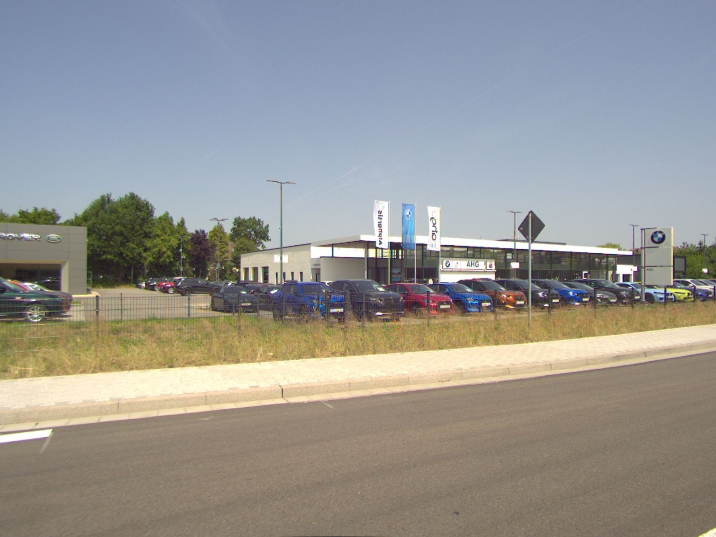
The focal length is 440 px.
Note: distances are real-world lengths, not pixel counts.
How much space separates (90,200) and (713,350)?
87.3m

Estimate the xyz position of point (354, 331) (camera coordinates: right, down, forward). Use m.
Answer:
(-0.09, 1.26, 9.19)

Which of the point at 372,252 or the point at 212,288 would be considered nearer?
the point at 212,288

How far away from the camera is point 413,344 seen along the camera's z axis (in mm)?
9234

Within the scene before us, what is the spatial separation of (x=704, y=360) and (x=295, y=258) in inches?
2252

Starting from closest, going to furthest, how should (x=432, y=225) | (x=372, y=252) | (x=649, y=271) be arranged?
(x=649, y=271) < (x=432, y=225) < (x=372, y=252)

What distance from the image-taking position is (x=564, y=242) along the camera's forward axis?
6972 cm

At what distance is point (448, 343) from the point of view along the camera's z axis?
31.5 ft

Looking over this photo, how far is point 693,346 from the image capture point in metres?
10.9

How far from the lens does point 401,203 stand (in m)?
36.6

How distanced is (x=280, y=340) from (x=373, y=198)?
27.6 metres

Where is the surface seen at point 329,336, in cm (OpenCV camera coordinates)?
(-65, 146, 982)

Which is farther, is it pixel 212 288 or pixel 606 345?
pixel 212 288

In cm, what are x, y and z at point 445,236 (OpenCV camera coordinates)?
(1052, -372, 5389)

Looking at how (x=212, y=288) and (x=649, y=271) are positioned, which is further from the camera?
(x=212, y=288)

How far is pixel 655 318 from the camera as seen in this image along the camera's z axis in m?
14.1

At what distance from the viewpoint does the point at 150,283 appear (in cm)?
5821

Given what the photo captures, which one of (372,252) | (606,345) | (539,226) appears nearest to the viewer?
(606,345)

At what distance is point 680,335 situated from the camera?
37.9ft

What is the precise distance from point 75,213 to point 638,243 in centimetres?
8484

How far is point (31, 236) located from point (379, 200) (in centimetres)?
3263

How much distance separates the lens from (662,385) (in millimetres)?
6768

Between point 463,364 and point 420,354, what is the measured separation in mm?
995
